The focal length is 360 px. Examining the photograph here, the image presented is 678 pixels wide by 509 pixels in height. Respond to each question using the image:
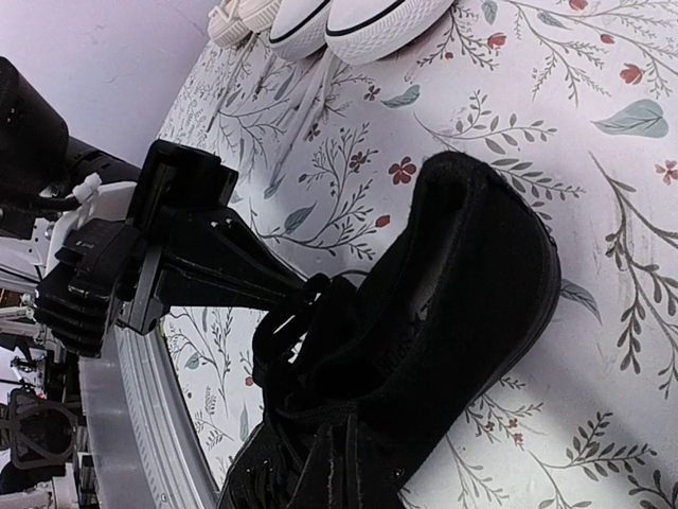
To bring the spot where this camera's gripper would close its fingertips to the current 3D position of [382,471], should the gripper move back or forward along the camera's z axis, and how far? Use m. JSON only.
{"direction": "back", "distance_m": 0.026}

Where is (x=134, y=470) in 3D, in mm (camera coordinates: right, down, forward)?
(-286, 301, 380)

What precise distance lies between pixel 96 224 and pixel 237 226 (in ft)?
0.310

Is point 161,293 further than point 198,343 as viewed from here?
No

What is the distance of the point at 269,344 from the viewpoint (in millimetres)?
134

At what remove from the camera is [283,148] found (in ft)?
0.899

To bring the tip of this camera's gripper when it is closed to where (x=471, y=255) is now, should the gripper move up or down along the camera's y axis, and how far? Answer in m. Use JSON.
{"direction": "up", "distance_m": 0.052}

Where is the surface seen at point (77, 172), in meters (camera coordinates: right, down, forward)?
(-0.152, -0.046, 0.167)

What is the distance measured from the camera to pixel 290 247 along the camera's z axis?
24.0 centimetres

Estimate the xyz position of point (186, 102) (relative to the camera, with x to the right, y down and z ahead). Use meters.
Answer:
(-0.249, -0.243, 0.515)

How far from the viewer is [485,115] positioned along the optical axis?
161mm

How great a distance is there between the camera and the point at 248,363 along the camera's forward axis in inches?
9.67

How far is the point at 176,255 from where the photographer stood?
0.518 feet

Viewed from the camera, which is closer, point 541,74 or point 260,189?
point 541,74

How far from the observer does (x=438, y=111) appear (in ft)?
0.594

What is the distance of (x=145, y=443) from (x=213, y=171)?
14.48 inches

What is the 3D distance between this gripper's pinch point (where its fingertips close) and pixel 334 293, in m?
0.062

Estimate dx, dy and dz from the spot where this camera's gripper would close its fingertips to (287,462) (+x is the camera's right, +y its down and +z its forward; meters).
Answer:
(-0.025, 0.040, 0.046)

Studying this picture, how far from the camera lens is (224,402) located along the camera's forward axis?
257 mm

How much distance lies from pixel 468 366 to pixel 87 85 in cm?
75.5

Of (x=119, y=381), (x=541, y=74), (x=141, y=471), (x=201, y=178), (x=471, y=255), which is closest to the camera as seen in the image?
(x=471, y=255)

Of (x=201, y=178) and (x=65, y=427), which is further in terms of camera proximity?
(x=65, y=427)

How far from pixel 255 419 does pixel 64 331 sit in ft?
0.565

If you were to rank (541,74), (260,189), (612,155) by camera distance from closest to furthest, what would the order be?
(612,155), (541,74), (260,189)

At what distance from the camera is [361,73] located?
23.2cm

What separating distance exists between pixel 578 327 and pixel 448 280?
0.070 meters

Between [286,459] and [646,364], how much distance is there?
0.151 metres
